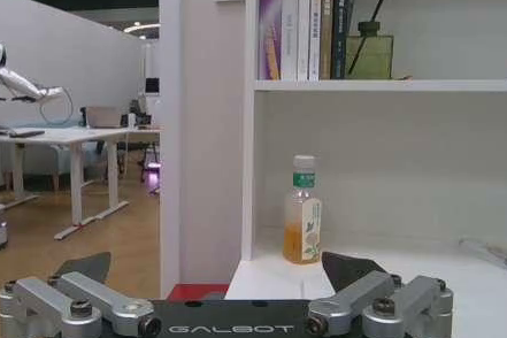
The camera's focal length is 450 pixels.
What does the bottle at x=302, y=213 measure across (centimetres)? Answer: About 6.6 centimetres across.
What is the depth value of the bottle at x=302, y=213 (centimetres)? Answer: About 84.3 centimetres from the camera.
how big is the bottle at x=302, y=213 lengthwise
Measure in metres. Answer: It measures roughly 0.206 metres.
